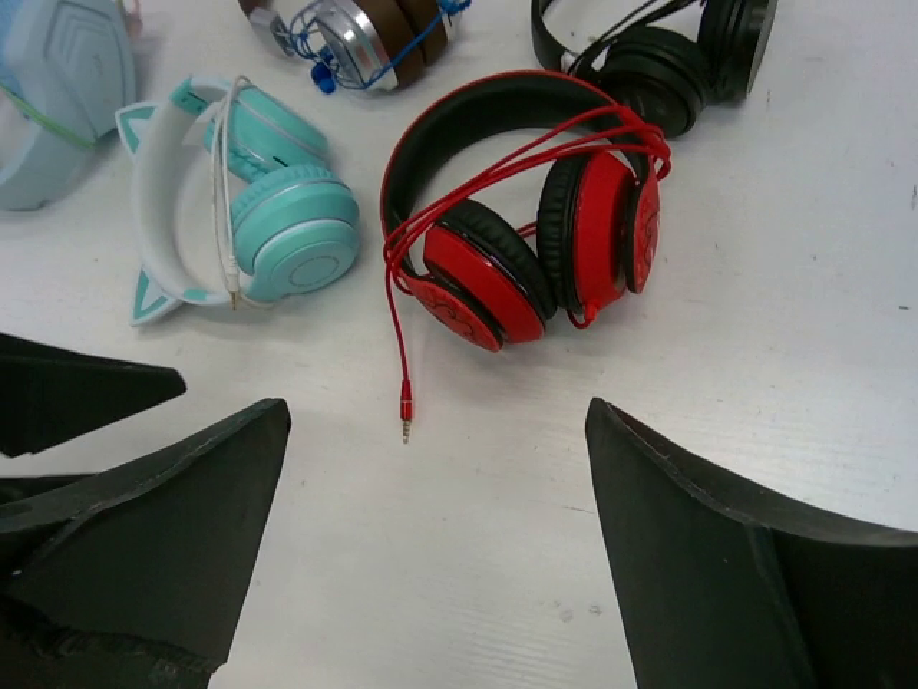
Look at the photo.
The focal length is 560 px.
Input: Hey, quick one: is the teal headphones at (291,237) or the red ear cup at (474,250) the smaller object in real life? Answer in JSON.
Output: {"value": "red ear cup"}
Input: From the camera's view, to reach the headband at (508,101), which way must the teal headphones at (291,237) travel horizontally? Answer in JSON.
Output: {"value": "right"}
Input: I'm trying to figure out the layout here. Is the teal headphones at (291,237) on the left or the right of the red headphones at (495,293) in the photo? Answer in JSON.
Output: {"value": "left"}
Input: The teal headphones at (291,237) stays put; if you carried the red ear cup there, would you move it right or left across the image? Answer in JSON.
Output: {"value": "left"}
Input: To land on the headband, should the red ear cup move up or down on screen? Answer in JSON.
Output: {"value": "up"}
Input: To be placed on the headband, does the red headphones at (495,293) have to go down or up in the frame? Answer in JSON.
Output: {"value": "up"}
